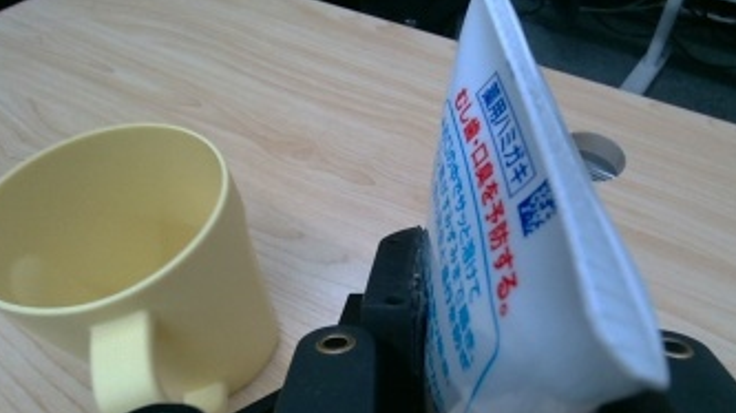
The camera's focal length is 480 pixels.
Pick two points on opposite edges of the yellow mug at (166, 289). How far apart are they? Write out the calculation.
Actual size ~ 12.2 cm
Opposite edges: (31, 159), (255, 375)
Apparent size = sqrt((255 - 31)**2 + (375 - 159)**2) = 311 px
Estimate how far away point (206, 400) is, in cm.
19.6
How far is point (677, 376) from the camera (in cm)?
6.7
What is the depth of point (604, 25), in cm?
164.3
